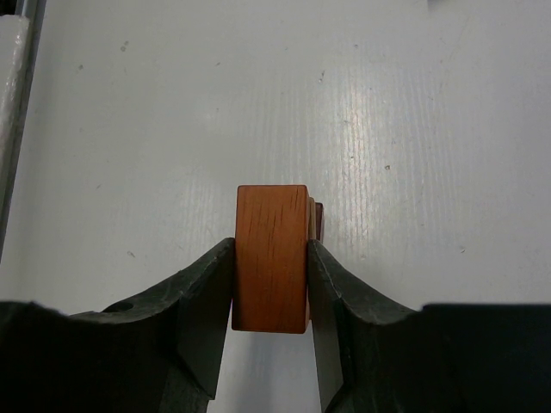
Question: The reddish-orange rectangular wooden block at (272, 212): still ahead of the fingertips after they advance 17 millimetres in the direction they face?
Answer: No

